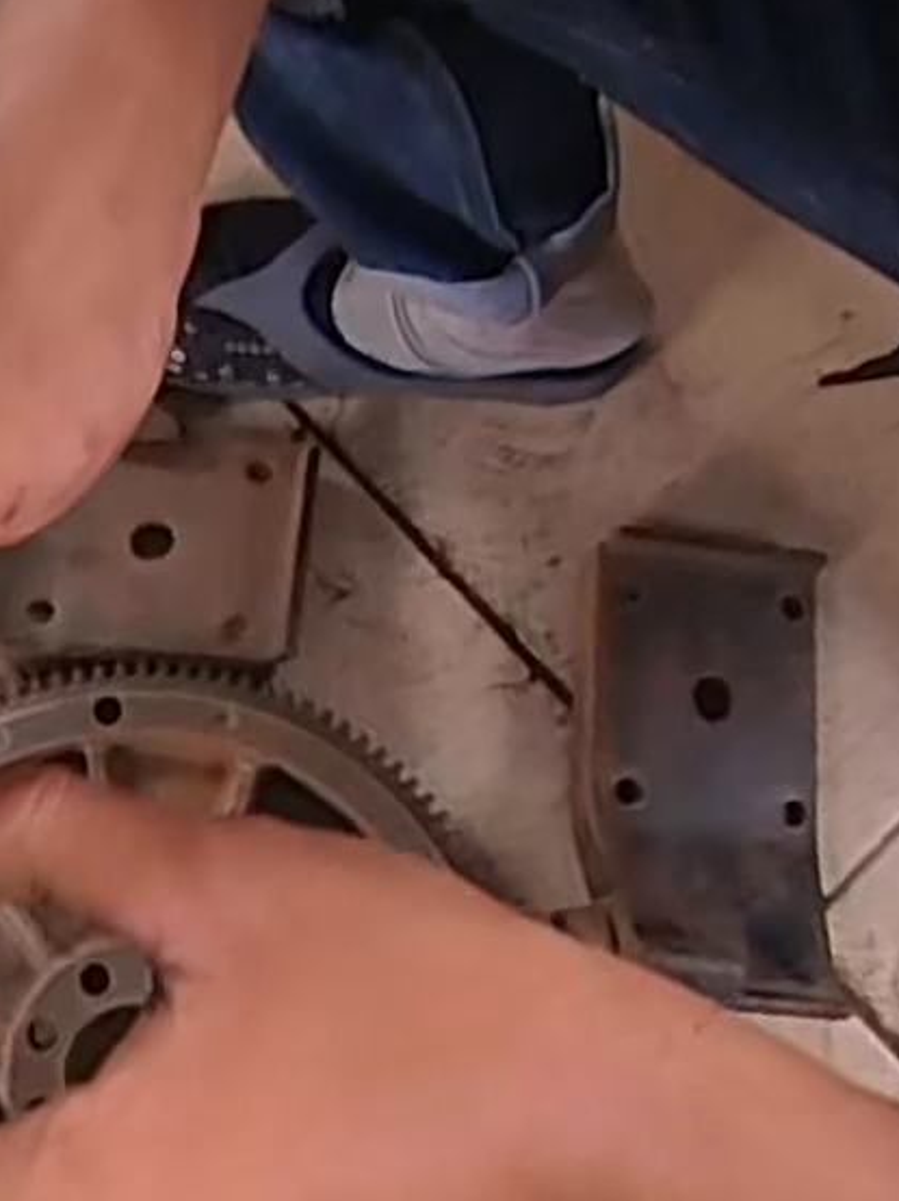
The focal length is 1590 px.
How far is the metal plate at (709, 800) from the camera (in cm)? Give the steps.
Opposite edges: (706, 530), (731, 1010)
Actual size ≈ 21.0 cm
Size in the image = sqrt((731 - 706)^2 + (1010 - 530)^2) = 481 px
Depth = focal length * actual size / size in the image = 1590 * 21.0 / 481 = 69.4 cm
